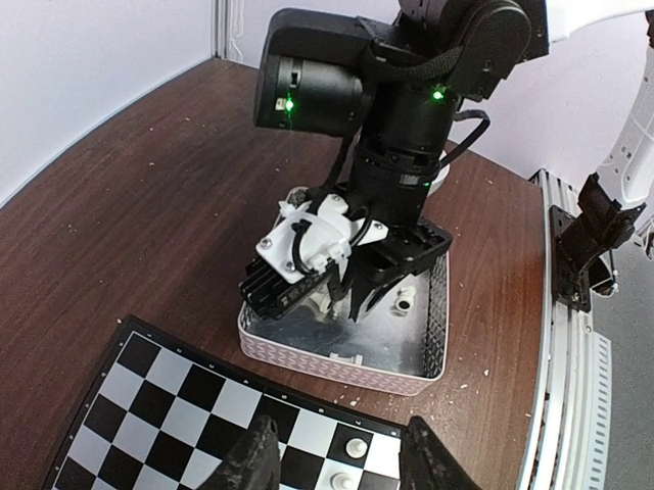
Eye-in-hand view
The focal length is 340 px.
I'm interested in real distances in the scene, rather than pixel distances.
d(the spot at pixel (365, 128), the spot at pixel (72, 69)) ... 48 centimetres
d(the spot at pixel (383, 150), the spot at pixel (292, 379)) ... 20 centimetres
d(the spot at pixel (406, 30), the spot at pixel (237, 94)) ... 44 centimetres
